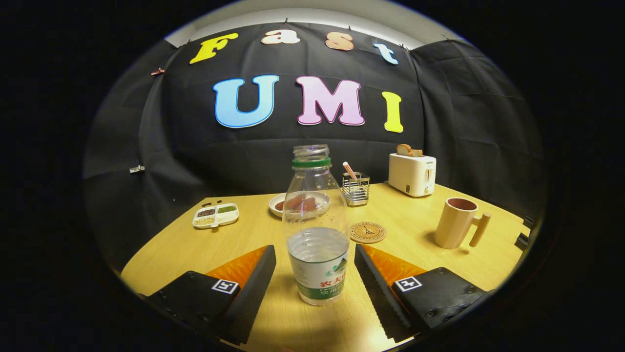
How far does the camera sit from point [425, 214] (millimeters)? 378 mm
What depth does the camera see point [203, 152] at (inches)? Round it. 22 in
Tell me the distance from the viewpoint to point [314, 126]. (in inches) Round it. 26 in
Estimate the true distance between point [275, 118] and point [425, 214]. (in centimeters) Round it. 69 cm
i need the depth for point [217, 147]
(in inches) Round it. 23 in
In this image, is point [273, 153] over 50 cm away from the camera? yes
